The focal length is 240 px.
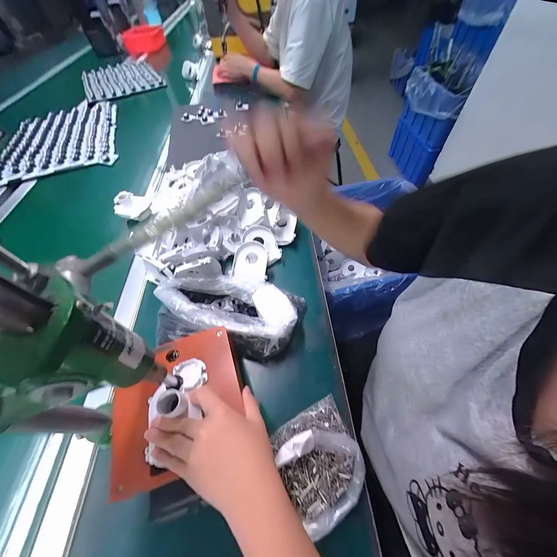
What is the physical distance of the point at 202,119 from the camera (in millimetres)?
840

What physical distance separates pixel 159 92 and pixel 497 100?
4.761ft

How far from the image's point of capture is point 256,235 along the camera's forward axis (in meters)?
0.481

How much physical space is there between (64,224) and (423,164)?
1.670 metres

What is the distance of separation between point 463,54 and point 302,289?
1592 millimetres

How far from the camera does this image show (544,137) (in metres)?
1.087

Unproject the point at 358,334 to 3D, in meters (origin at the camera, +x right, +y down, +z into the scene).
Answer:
(0.244, 0.169, 0.717)

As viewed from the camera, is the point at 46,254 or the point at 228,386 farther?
the point at 46,254

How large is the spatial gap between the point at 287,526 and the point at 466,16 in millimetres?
2094

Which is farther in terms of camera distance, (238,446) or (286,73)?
(286,73)

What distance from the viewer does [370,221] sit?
348mm

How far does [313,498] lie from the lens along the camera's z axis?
0.913ft

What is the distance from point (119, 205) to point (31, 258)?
425 millimetres

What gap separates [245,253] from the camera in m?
0.459

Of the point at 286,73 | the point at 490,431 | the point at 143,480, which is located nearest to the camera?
the point at 490,431

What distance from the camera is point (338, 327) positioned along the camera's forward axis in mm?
709

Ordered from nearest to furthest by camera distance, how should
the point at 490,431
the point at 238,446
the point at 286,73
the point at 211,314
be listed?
the point at 490,431, the point at 238,446, the point at 211,314, the point at 286,73

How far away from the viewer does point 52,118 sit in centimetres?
86.4

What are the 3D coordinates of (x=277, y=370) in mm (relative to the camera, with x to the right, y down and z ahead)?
(-2, 144, 369)

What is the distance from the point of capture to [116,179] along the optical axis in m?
0.741

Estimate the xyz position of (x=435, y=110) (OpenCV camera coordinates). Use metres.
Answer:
(0.787, -0.846, 1.185)

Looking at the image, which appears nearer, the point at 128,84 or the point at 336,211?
the point at 336,211

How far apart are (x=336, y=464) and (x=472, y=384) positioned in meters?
0.192
